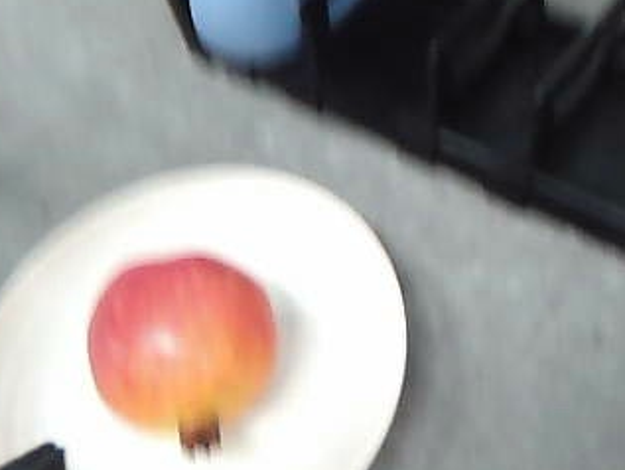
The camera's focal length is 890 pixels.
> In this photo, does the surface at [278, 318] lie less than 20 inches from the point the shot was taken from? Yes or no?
yes
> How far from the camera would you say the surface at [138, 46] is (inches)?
Approximately 22.4 inches.
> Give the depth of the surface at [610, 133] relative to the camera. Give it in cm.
Roughly 44.6 centimetres.
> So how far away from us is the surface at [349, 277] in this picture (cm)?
About 42.3 centimetres.
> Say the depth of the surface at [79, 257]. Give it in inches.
That's 17.8 inches.
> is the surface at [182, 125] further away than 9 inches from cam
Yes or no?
yes
